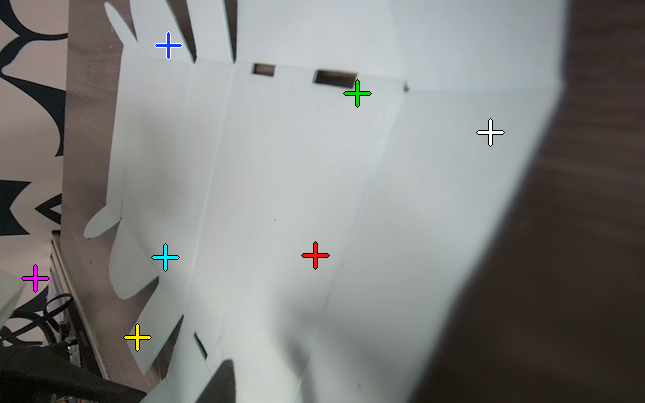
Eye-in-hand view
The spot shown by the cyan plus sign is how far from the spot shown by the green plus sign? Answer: 17 centimetres
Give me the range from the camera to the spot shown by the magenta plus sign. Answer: 54 centimetres
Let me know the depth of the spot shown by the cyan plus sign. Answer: 18 centimetres
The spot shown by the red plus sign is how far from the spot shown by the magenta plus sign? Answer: 76 centimetres
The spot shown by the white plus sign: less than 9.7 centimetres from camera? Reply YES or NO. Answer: YES
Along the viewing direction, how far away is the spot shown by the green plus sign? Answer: 9 centimetres
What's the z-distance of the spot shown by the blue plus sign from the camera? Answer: 17 centimetres
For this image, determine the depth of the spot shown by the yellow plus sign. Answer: 21 centimetres
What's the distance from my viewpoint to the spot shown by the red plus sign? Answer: 10 centimetres
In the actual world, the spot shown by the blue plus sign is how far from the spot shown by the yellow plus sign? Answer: 20 centimetres
